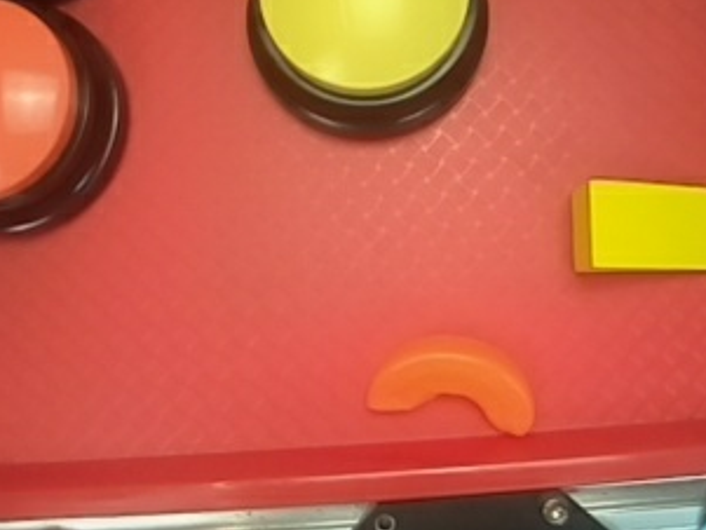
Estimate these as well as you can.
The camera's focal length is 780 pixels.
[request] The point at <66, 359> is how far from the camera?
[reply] 29.8 centimeters.
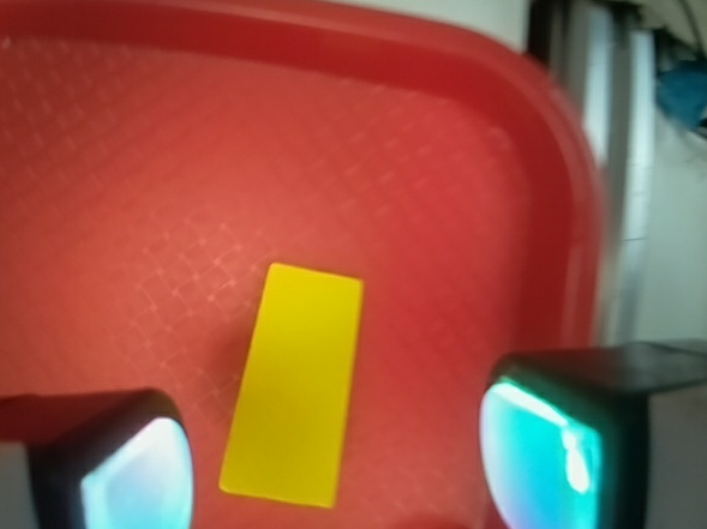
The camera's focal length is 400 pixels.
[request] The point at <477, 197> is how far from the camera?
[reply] 15.0 centimeters.
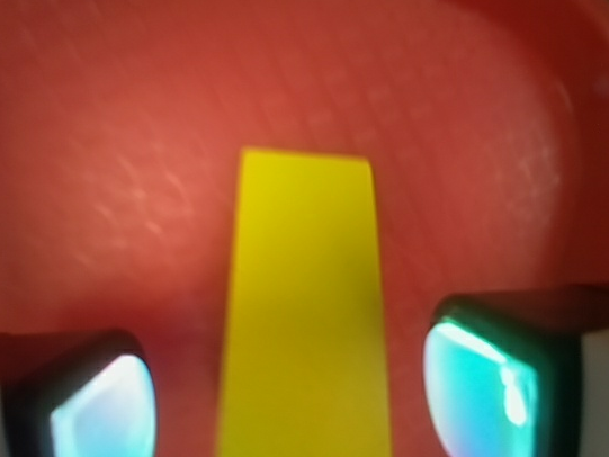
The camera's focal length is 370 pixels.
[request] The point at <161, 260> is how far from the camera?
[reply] 9.5 centimeters.
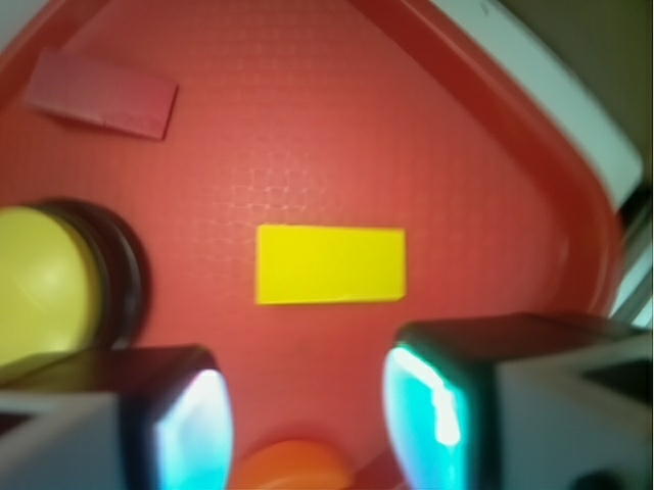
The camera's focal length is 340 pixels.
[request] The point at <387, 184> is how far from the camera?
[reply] 16.6 centimeters.
